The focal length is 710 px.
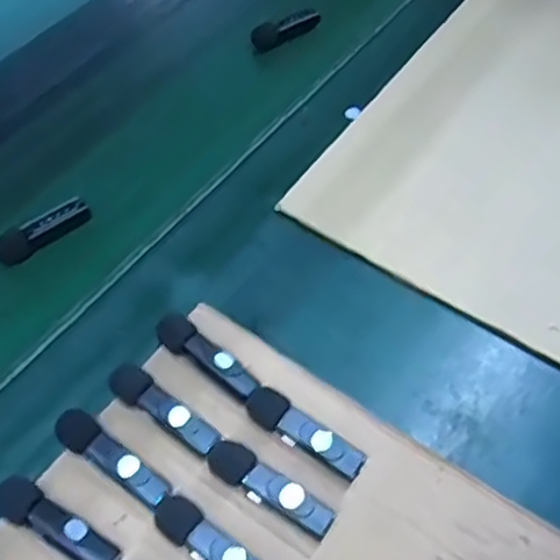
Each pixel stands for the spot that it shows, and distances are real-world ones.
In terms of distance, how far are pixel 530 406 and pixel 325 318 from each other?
126mm

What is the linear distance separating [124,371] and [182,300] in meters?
0.083

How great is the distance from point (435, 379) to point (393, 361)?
2.6cm

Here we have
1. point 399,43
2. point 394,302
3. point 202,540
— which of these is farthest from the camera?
point 399,43

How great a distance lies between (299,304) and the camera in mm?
436

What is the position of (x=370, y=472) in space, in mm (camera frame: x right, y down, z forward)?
(45, 96, 355)

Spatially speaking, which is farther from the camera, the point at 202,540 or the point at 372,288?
the point at 372,288

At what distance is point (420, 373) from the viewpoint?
1.359ft

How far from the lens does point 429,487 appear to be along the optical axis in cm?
35.2

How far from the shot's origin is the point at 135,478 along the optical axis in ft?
1.092

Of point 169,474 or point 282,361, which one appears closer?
point 169,474

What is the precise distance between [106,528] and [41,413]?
0.089 metres

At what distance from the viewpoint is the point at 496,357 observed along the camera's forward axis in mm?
421

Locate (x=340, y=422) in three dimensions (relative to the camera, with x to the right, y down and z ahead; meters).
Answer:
(0.032, 0.075, 0.372)

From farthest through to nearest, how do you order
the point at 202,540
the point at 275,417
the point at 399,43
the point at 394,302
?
1. the point at 399,43
2. the point at 394,302
3. the point at 275,417
4. the point at 202,540

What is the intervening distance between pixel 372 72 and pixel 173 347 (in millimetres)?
345

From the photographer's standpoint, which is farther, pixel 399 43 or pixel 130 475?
pixel 399 43

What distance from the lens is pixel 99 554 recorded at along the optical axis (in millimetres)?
315

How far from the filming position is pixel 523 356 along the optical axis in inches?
16.57

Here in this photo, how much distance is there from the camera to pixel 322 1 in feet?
3.319

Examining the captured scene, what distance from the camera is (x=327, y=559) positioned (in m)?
0.330

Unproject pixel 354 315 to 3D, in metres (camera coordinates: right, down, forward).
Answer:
(0.045, 0.022, 0.433)

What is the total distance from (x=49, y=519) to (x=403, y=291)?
9.64 inches
